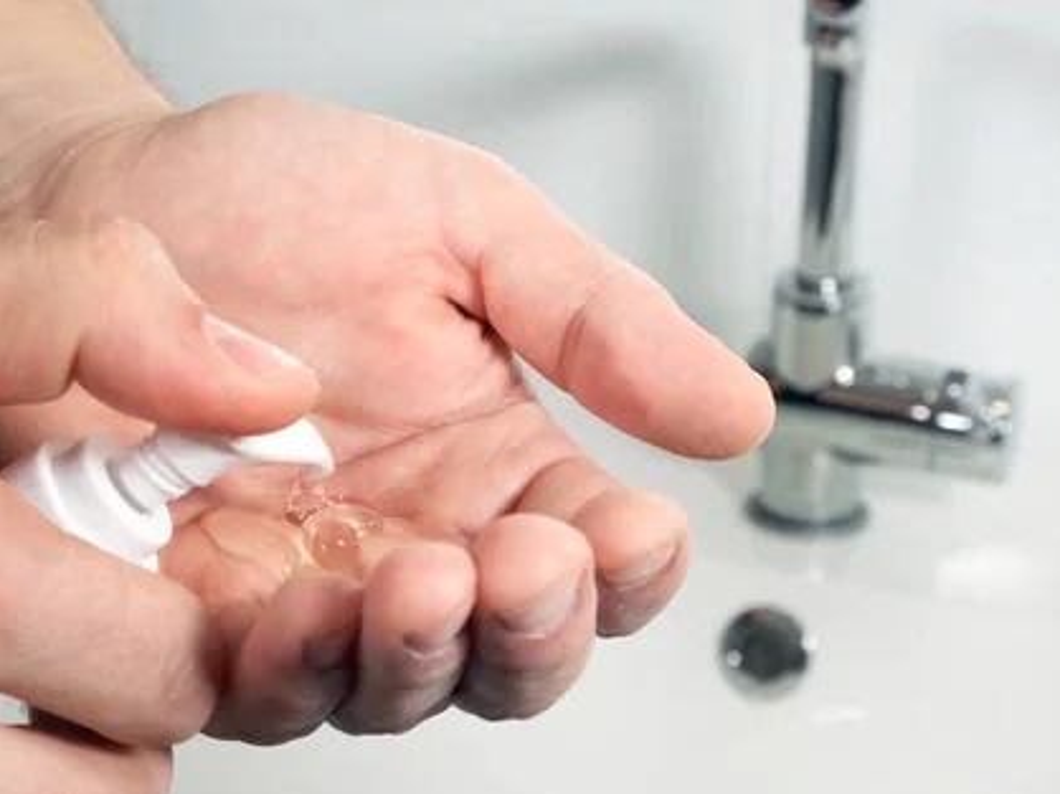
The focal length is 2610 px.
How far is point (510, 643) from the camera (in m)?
0.461
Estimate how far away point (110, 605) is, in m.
0.453
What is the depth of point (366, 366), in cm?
57.8
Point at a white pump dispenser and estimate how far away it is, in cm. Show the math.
Pixel: (148, 480)
Endpoints: (31, 503), (328, 447)
Span in the image = sqrt((328 - 31)^2 + (503 - 447)^2) = 302 px
Actual span ≈ 5.6 cm
Depth = focal length * actual span / span in the image = 2610 * 5.6 / 302 = 48.4 cm
